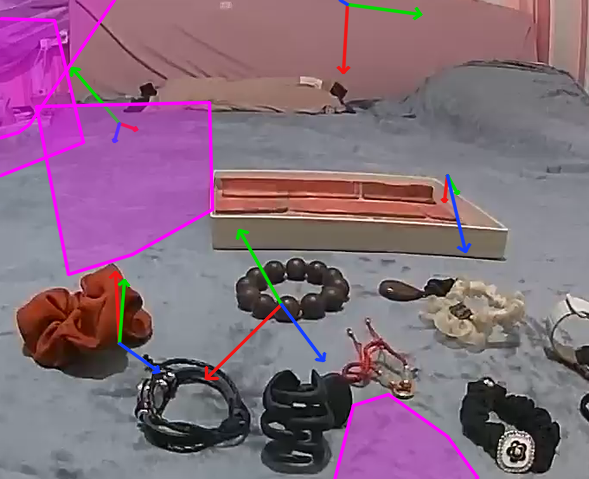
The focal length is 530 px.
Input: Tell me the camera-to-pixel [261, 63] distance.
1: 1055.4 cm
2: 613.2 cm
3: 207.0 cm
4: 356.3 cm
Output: 3
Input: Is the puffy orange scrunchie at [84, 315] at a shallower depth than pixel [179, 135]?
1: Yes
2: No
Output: 1
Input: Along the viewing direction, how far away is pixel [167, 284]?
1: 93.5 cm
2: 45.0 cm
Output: 2
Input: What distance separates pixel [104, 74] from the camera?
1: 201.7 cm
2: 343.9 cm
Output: 1
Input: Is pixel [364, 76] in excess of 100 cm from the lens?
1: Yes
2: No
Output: 1
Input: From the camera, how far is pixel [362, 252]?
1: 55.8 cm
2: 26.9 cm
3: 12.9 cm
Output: 1
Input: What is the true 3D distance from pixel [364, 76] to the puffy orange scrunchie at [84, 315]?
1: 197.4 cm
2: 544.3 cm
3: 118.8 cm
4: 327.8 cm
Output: 1
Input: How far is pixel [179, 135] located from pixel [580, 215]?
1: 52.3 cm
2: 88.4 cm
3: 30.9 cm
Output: 2
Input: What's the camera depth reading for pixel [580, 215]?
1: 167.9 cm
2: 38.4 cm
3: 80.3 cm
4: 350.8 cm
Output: 3
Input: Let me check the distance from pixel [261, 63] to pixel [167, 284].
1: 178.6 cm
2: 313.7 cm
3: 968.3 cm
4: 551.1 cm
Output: 1
